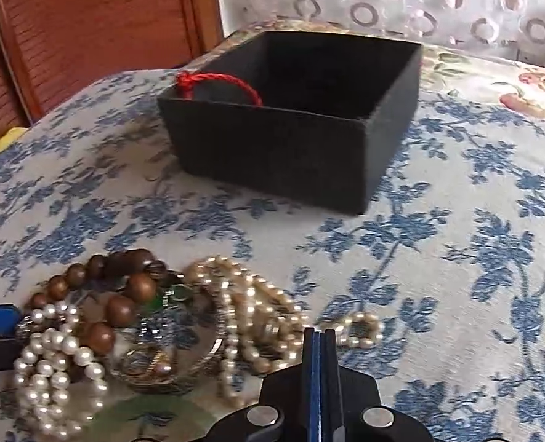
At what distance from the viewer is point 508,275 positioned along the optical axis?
0.15 metres

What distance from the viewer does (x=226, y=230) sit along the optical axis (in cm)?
20.4

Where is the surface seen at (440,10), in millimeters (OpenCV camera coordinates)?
(829, -1118, 1612)

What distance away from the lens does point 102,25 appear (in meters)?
0.93

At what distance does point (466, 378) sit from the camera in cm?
12.3

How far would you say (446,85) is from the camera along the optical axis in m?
0.94

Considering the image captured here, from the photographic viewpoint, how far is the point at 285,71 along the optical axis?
29.2 centimetres

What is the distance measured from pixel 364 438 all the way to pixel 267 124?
0.485 ft

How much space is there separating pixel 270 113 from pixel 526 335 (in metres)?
0.15

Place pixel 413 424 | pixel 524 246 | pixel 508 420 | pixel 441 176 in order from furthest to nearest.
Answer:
pixel 441 176 → pixel 524 246 → pixel 508 420 → pixel 413 424

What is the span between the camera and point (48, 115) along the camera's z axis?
404 millimetres

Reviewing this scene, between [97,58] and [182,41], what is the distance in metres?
0.39

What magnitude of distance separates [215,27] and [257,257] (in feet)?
7.78

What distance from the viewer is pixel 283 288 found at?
0.17 metres

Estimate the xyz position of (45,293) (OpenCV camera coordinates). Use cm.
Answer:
(-12.7, 3.7, 18.1)

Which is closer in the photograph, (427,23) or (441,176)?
(441,176)

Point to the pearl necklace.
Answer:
[254, 305]

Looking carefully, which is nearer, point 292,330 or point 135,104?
point 292,330
